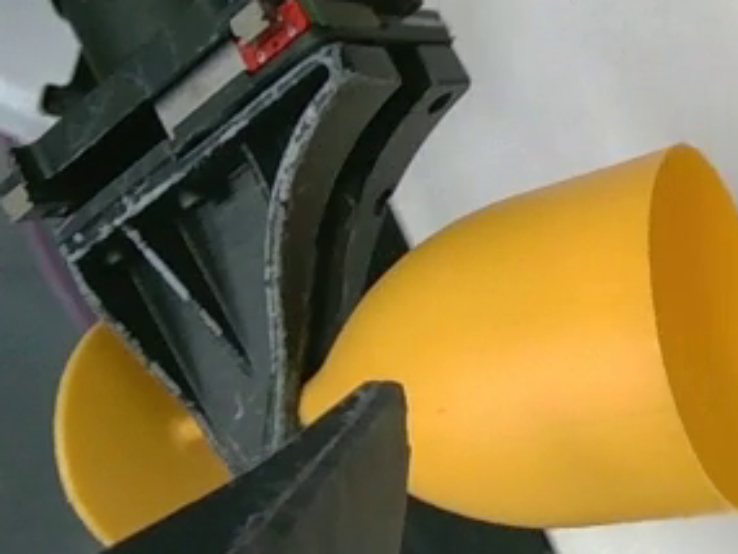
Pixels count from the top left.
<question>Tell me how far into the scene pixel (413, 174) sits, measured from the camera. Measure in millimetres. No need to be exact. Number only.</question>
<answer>562</answer>
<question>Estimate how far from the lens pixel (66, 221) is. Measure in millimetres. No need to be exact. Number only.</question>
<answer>301</answer>
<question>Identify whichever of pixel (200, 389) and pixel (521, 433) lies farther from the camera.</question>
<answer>pixel (200, 389)</answer>
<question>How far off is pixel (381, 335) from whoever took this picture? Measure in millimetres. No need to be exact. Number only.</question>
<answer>253</answer>
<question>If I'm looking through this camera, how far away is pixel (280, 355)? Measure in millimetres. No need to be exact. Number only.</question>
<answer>288</answer>
